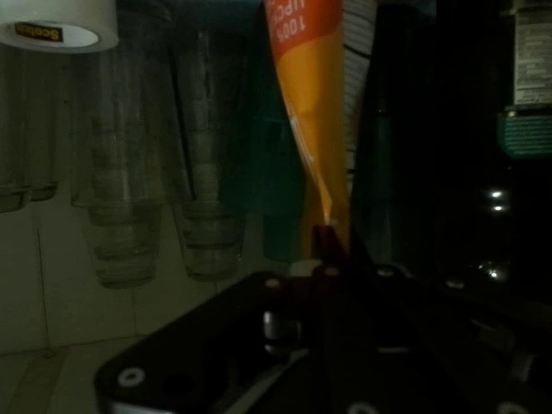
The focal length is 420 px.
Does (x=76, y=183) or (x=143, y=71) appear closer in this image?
(x=143, y=71)

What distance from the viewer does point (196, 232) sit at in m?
0.386

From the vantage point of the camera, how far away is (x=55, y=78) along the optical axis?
326mm

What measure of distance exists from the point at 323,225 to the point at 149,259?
263mm

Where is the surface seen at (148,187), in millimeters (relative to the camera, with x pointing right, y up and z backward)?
(-103, 16, -334)

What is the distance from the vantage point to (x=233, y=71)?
373mm

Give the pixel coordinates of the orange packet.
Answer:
(318,103)

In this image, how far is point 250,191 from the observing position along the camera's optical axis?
28.9cm

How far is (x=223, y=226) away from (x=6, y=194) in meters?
0.182

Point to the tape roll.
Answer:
[51, 26]

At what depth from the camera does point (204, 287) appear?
0.430 metres

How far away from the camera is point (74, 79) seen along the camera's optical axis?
322mm

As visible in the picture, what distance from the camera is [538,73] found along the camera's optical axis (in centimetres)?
20.7

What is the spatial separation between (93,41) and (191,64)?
0.507 ft

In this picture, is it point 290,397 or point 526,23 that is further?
point 526,23

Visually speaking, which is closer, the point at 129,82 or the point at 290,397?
the point at 290,397

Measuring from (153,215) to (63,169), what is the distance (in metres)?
0.087

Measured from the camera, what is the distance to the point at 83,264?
39.7 centimetres

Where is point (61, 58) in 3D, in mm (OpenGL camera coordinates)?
(-167, 115, -321)
